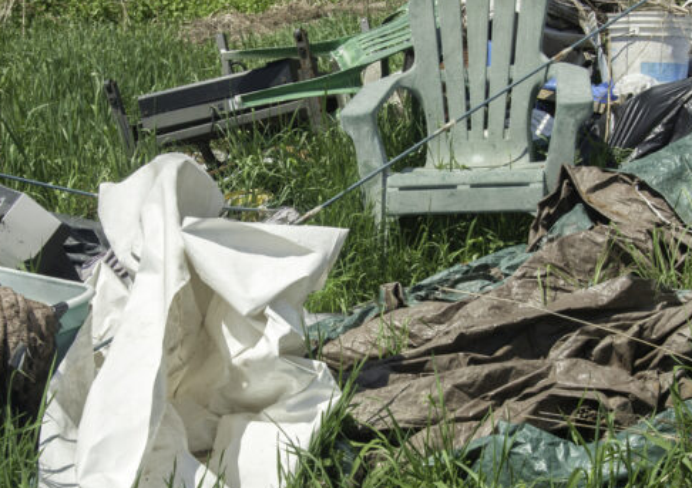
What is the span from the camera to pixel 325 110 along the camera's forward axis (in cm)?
462

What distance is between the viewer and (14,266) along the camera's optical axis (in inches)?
133

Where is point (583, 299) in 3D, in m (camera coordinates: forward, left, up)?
(2.89, -0.73, -0.17)

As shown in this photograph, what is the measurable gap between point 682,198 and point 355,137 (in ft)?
4.39

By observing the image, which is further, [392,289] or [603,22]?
[603,22]

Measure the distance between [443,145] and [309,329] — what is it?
1.61m

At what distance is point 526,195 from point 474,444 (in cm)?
170

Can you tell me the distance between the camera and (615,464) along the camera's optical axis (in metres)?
2.25

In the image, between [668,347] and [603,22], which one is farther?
[603,22]

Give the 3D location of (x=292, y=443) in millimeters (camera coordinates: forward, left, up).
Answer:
(2337, 137, -513)

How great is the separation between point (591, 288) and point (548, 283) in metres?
0.31

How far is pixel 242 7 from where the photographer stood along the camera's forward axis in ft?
36.4

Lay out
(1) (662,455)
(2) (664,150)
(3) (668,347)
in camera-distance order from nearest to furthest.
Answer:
(1) (662,455), (3) (668,347), (2) (664,150)

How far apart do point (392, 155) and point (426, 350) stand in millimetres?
1864

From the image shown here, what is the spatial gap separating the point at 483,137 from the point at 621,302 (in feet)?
5.92

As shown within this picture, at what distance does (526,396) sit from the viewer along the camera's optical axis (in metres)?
2.67

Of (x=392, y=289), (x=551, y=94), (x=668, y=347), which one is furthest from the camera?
(x=551, y=94)

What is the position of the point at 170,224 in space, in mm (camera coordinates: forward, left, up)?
(2470, 479, 54)

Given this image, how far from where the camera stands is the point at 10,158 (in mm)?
4426

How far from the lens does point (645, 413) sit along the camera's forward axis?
2562 mm

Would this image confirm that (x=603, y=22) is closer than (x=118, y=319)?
No

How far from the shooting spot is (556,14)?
224 inches

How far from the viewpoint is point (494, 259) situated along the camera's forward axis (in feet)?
12.3
